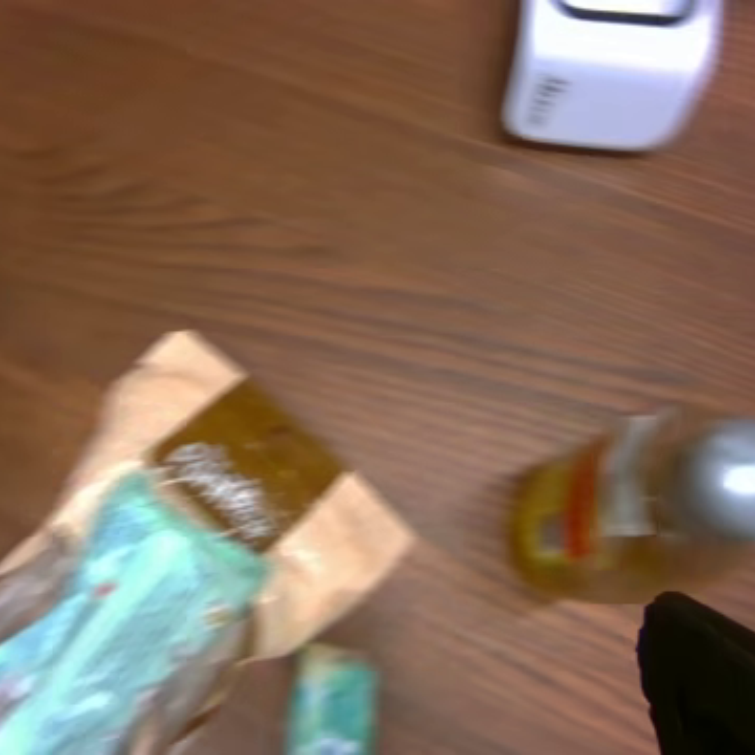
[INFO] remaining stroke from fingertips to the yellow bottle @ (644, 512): 8 centimeters
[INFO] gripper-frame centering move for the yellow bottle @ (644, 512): Right: 9 centimeters, down: 4 centimeters
